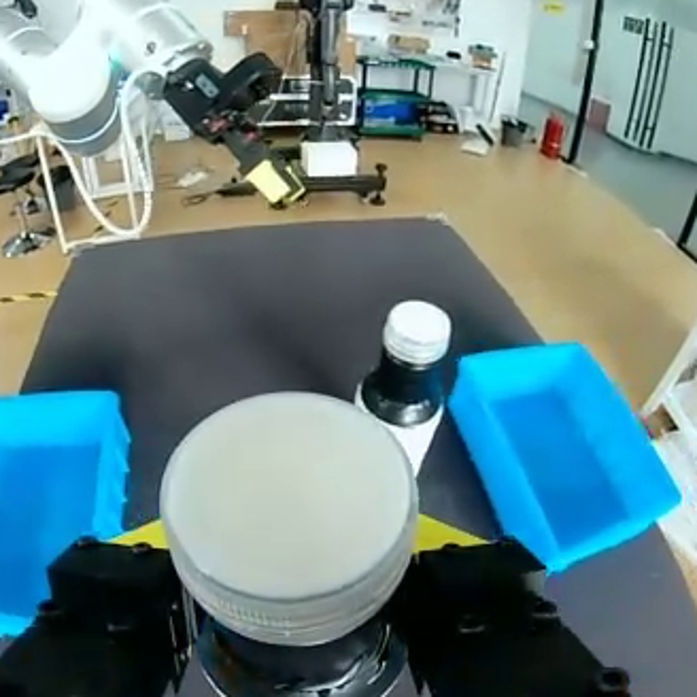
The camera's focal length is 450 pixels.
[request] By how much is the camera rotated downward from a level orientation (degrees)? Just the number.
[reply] 43
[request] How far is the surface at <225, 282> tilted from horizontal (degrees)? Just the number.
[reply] 0
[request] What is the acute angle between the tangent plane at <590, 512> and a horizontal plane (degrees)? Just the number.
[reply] 2
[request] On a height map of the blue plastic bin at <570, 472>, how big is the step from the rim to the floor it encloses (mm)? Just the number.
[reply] 68
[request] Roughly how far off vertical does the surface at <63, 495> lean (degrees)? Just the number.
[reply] 88
